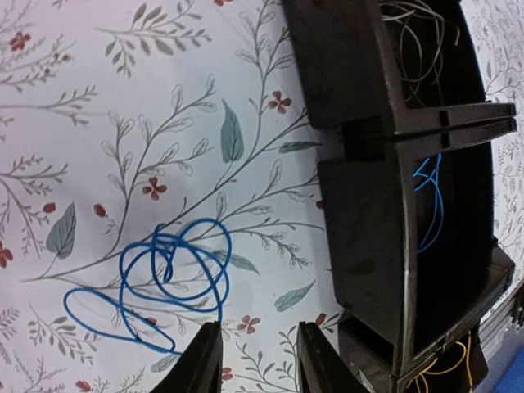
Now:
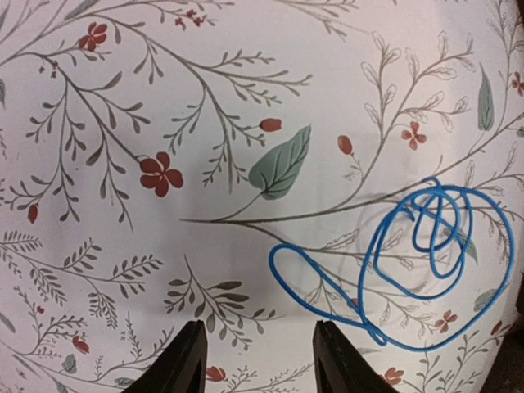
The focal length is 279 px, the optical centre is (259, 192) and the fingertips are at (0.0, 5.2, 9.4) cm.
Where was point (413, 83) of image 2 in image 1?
[148, 145]
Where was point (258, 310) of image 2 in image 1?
[85, 335]
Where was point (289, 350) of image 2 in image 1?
[120, 362]
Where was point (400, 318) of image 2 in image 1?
[196, 327]
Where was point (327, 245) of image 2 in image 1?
[110, 283]
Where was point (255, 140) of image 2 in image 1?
[43, 220]
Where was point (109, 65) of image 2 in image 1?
out of view
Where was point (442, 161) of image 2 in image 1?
[186, 201]
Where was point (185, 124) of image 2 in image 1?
[3, 217]
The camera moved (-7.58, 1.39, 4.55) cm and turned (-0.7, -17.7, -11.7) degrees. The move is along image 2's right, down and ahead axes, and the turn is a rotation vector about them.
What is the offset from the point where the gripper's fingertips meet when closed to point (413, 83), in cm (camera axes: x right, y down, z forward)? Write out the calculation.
Same point in image 1: (148, 145)
Lens distortion: too large to triangulate
Depth by eye ≈ 10.3 cm
Right of the camera ≈ 6.7 cm
Down from the camera ≈ -4.8 cm
From the fingertips = (right, down, depth) - fingertips = (6.7, -4.8, 10.3) - (0.0, 5.2, 9.4) = (6.7, -10.0, 0.9) cm
Between the fingers? no
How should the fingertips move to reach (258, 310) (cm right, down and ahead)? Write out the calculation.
Same point in image 1: (85, 335)
Lens distortion: too large to triangulate
Depth by eye ≈ 11.8 cm
Right of the camera ≈ -0.1 cm
Down from the camera ≈ 5.3 cm
From the fingertips = (right, down, depth) - fingertips = (-0.1, 5.3, 11.8) - (0.0, 5.2, 9.4) = (-0.1, 0.1, 2.4) cm
Between the fingers? no
